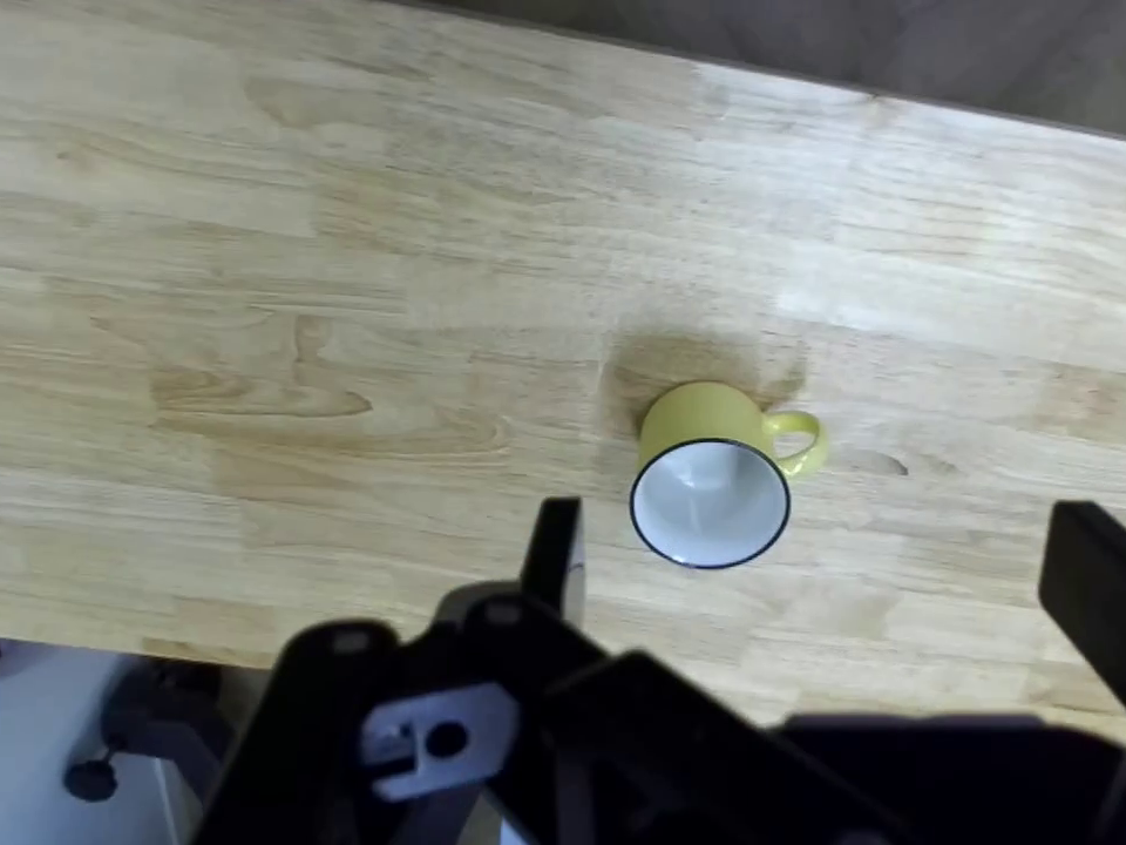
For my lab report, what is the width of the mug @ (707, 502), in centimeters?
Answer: 9.8 cm
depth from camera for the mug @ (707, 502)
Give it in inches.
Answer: 22.3 in
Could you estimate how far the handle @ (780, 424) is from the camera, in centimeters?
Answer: 55.4 cm
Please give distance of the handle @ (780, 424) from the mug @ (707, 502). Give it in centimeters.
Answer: 7.0 cm
